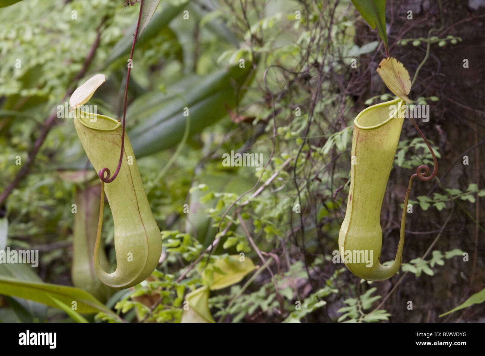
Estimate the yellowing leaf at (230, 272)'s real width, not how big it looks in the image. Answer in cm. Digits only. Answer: 2.7
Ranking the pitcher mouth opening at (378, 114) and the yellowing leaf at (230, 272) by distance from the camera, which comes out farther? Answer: yellowing leaf
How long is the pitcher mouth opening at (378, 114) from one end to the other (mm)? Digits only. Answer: 36
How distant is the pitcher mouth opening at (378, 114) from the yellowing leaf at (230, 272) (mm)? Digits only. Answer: 234
